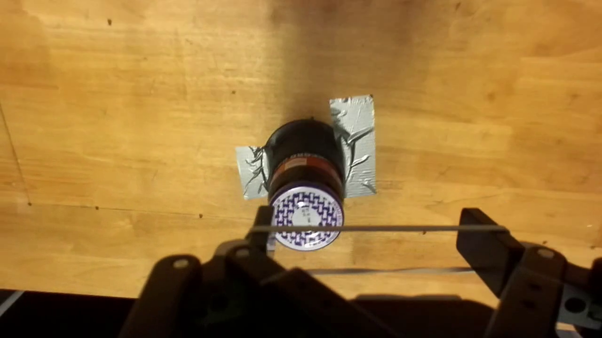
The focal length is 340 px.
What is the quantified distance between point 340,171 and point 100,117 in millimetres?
287

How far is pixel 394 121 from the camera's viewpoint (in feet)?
1.295

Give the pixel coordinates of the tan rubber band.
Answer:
(400, 228)

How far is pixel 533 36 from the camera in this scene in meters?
0.353

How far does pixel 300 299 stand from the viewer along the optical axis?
85 millimetres

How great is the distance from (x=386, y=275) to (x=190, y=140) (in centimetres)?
31.8

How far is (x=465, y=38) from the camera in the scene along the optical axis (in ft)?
1.169

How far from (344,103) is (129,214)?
12.30 inches

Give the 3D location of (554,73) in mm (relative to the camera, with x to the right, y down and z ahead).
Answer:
(269, -104, 368)

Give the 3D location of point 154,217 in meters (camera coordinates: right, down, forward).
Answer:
(-0.195, 0.061, 0.455)

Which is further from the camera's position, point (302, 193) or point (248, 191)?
point (248, 191)

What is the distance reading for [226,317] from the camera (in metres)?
0.111

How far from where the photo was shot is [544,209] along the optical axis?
1.425 ft

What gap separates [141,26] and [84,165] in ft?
0.623

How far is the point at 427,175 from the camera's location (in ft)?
1.381

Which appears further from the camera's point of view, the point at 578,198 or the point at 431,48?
the point at 578,198

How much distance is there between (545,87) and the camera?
0.373 m

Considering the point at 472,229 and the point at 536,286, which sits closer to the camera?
the point at 536,286
